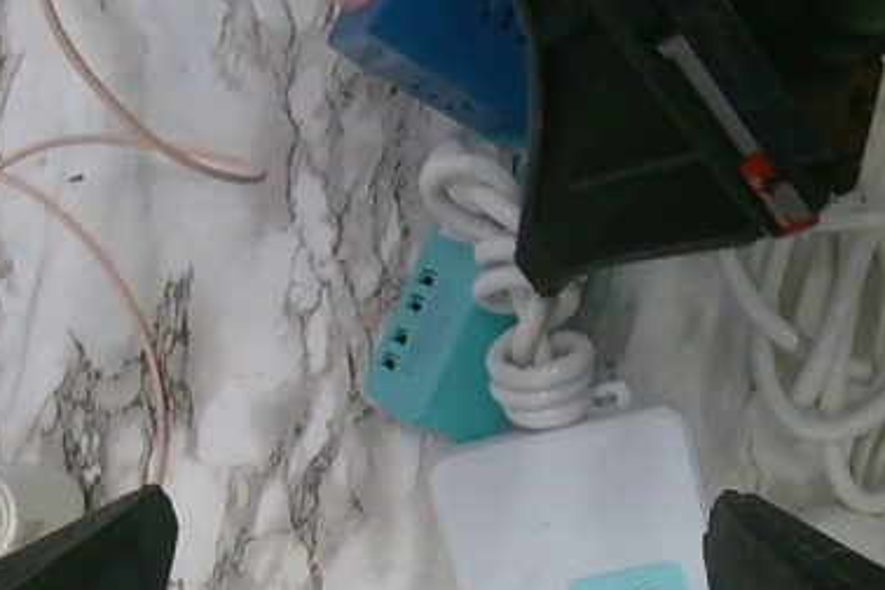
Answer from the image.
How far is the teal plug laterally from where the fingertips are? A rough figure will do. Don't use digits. left: one centimetre
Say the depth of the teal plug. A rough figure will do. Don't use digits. twenty-nine centimetres
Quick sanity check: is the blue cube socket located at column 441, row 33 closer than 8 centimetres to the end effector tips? nope
